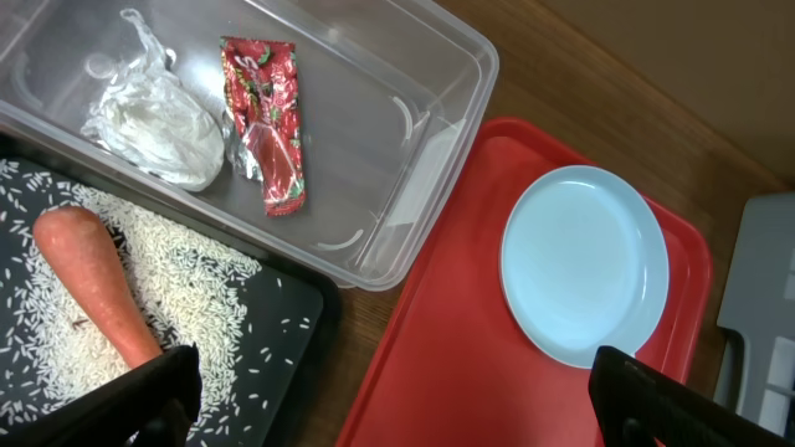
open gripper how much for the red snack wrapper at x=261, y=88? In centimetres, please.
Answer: Roughly 4.7 cm.
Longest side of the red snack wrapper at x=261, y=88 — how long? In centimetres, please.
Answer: It measures roughly 13.6 cm.
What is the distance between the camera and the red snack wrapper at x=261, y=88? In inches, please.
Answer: It's 12.2 in away.
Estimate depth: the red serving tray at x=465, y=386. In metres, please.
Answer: Approximately 0.343 m.
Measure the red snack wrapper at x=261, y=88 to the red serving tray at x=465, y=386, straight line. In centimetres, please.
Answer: Roughly 29.5 cm in a straight line.
